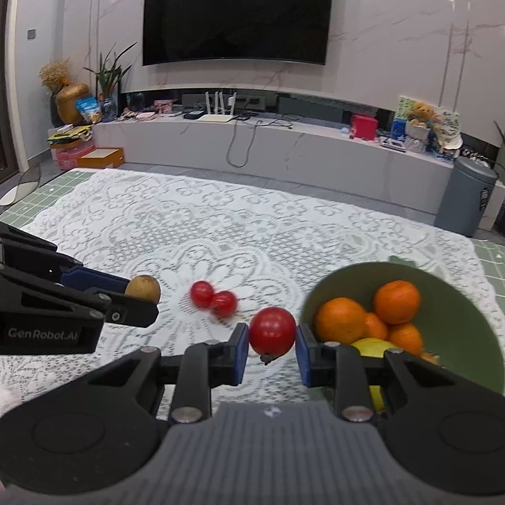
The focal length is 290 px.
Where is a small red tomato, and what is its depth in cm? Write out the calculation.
Location: (200, 293)
Edges: (196, 306), (205, 281)
Size in pixels = √((205 - 196)² + (306 - 281)²) = 27 px
Physical size ≈ 3.0 cm
Distance = focal length · physical size / size in pixels = 290 · 3.0 / 27 = 32.2 cm
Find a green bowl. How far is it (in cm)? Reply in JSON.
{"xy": [455, 332], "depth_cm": 25.7}
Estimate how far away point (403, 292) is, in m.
0.261
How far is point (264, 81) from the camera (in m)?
1.540
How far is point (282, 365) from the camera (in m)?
0.278
